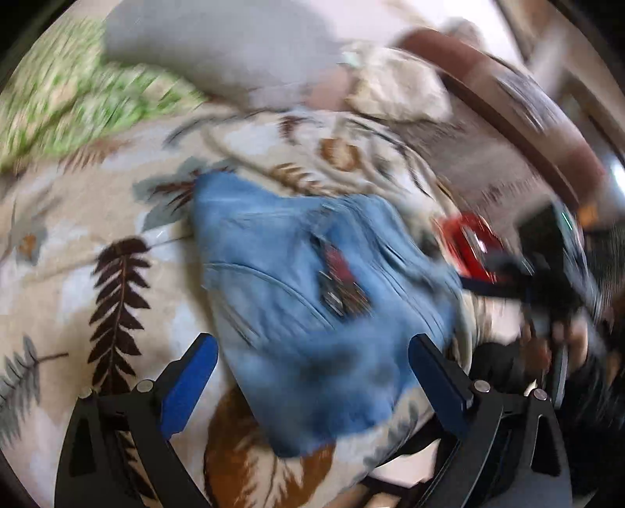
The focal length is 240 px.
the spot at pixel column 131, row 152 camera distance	234 millimetres
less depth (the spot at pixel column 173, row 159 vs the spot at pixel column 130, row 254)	The spot at pixel column 130, row 254
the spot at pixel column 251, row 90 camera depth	351 millimetres
